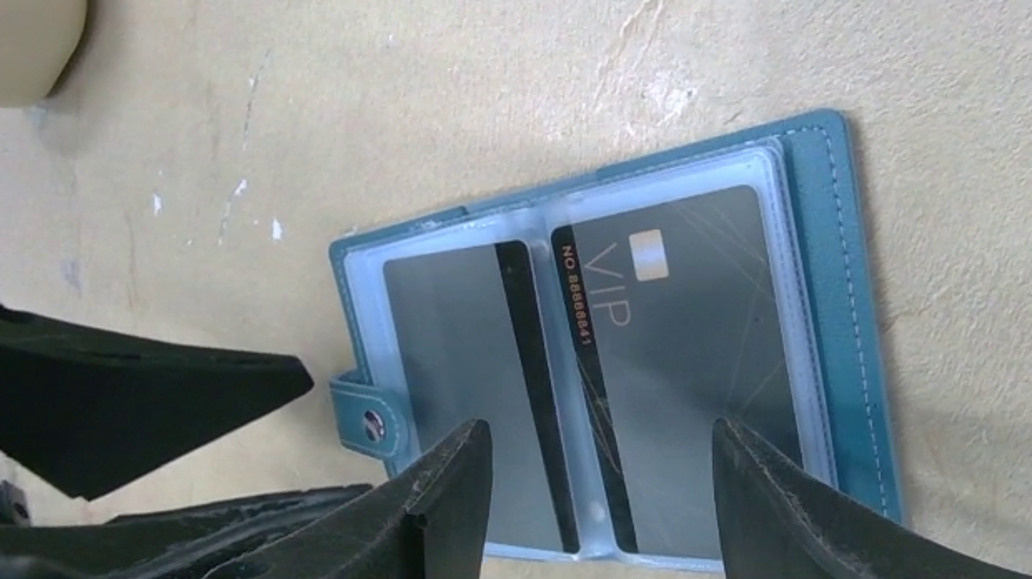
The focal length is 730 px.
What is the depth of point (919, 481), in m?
0.16
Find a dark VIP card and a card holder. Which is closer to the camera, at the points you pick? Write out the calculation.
Dark VIP card: pixel (664, 263), depth ≈ 16.3 cm
Card holder: pixel (463, 296), depth ≈ 19.6 cm
Compare the depths: 16.3 < 19.6
Closer to the camera: dark VIP card
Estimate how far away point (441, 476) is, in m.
0.11
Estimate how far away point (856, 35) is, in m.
0.14
